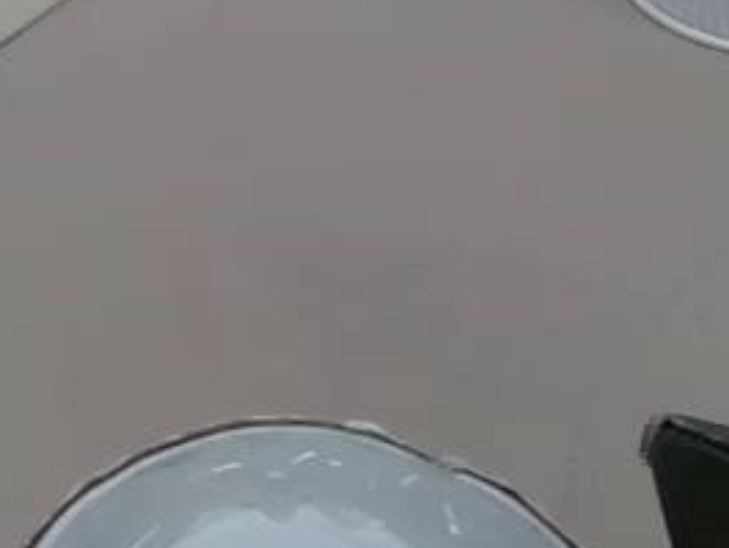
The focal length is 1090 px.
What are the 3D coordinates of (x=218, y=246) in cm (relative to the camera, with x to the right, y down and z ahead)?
(-3.3, -0.6, 24.2)

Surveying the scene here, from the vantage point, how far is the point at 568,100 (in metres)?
0.298

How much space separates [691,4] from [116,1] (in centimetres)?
16.0

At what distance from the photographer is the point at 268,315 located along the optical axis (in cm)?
22.8

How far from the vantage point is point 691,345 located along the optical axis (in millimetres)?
237

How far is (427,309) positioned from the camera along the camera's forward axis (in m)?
0.234

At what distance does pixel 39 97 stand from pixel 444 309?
0.391 feet

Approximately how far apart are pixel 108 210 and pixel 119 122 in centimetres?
3.4

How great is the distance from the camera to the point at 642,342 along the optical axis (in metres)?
0.236

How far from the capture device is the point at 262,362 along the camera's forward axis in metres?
0.218

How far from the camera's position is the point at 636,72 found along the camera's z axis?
0.311 meters

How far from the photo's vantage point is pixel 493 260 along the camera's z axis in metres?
0.249

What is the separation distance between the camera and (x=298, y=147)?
10.66 inches

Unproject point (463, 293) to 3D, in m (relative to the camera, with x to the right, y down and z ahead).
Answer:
(0.020, 0.005, 0.239)

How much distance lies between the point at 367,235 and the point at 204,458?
0.503 feet

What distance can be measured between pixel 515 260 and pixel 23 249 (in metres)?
0.109

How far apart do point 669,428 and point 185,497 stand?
48 mm

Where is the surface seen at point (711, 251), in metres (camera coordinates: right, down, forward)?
(0.077, -0.004, 0.261)
